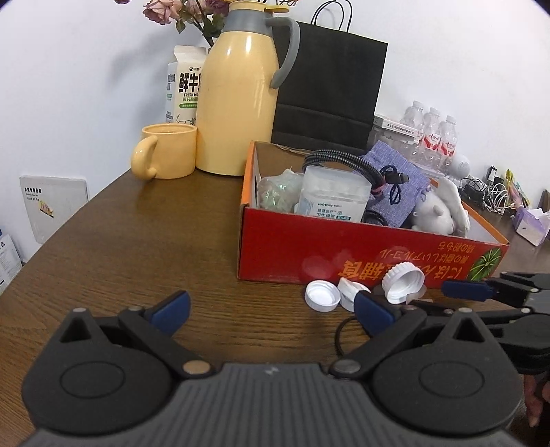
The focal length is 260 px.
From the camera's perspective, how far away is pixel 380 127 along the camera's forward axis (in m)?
0.497

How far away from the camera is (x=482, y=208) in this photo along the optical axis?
0.610m

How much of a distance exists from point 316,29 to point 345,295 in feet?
1.742

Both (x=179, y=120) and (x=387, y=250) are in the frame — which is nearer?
(x=387, y=250)

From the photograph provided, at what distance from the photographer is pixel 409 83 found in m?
0.551

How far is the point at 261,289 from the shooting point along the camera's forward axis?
21.4 cm

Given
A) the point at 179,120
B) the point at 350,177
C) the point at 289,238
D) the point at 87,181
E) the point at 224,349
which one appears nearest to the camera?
the point at 224,349

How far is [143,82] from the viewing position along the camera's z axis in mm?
551

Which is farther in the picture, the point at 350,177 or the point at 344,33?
the point at 344,33

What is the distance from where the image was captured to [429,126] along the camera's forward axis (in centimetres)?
58.4

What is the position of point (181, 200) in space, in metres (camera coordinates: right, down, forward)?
(-0.123, -0.039, 0.330)

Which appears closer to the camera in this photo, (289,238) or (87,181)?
(289,238)

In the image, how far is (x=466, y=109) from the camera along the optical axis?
0.567 m

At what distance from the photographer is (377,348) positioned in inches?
2.59

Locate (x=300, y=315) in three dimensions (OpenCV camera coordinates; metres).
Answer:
(0.022, 0.068, 0.196)

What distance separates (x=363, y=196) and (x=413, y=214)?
99 mm

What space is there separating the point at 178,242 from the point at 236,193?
145 millimetres

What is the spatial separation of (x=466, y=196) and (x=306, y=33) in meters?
0.676

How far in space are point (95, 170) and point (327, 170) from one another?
77.3 cm

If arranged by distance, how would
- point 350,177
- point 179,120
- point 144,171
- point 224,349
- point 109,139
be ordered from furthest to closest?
1. point 109,139
2. point 179,120
3. point 144,171
4. point 350,177
5. point 224,349

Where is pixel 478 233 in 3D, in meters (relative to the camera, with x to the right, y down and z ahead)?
(0.291, 0.006, 0.278)

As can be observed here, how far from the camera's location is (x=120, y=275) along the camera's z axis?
19.6cm

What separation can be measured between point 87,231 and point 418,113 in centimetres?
76.6
